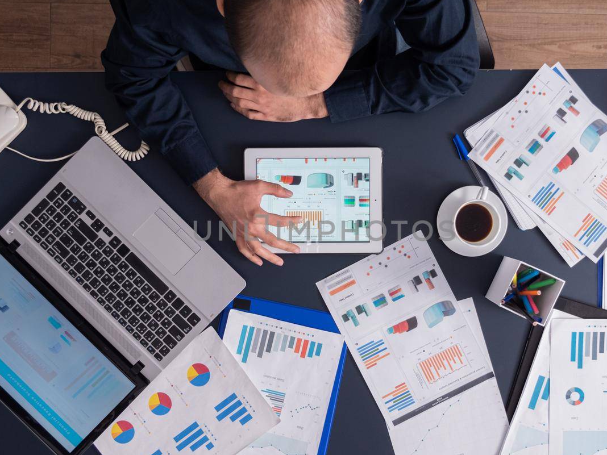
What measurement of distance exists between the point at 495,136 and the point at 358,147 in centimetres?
28

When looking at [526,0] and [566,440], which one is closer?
[566,440]

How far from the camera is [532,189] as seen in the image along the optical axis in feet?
3.88

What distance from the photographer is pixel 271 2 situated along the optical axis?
0.79 m

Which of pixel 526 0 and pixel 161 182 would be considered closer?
pixel 161 182

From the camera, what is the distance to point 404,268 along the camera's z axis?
3.91 feet

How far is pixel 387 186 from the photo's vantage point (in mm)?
1194

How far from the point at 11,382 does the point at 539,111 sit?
114cm

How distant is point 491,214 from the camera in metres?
1.12

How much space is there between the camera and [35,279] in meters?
1.14

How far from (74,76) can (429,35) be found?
707 millimetres

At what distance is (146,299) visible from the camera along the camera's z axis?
1.20 metres

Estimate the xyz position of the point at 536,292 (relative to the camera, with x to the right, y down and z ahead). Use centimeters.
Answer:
(44, 12, 112)

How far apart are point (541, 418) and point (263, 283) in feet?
2.03

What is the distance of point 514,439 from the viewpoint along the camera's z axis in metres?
1.18

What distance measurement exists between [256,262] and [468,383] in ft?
1.60

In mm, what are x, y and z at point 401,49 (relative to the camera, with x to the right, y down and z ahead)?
(218, -396, 1320)

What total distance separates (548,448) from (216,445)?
2.18 ft

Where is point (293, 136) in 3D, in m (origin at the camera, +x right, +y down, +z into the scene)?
(-0.02, -0.18, 1.20)

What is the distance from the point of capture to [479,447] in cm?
118

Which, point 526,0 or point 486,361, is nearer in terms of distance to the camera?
point 486,361
